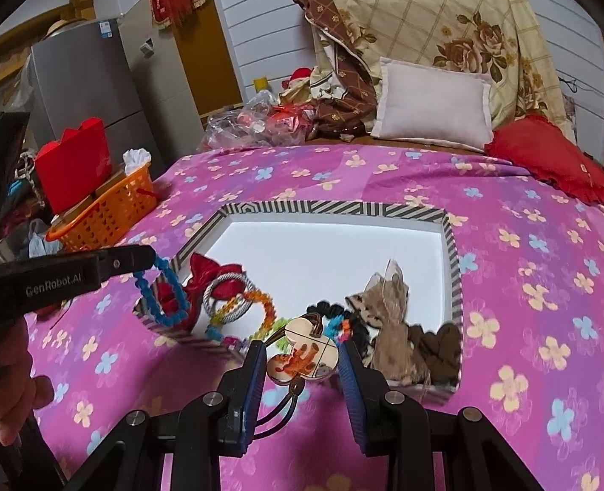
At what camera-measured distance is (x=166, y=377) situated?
21.5 centimetres

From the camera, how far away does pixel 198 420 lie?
2.35 inches

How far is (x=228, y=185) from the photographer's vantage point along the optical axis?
22.99 inches

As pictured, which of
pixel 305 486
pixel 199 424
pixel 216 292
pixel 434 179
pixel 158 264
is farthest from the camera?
pixel 434 179

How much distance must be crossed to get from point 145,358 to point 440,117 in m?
0.93

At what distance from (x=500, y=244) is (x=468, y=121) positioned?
1.955ft

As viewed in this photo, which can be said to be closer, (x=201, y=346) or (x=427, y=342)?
(x=427, y=342)

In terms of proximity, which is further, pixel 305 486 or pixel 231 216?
pixel 231 216

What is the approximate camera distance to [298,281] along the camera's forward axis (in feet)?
0.94

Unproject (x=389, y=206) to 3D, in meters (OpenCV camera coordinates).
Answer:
(0.109, -0.050, 0.316)

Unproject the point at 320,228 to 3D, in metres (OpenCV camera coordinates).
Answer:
(0.025, -0.024, 0.358)

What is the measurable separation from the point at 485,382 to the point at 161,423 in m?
0.23

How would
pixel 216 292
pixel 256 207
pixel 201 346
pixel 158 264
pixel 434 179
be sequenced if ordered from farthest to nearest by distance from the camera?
pixel 434 179 > pixel 256 207 > pixel 216 292 > pixel 201 346 > pixel 158 264

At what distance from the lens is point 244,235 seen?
0.38 metres

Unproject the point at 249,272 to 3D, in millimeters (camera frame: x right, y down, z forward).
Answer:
(-65, 32, 316)

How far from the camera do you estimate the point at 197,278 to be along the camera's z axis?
0.957ft

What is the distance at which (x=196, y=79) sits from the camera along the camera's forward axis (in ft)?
3.82

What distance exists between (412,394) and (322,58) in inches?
43.08

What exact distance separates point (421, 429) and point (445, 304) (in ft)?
0.64

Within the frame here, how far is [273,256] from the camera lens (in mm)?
331

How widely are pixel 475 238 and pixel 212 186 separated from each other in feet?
1.85

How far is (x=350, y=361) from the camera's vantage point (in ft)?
0.32
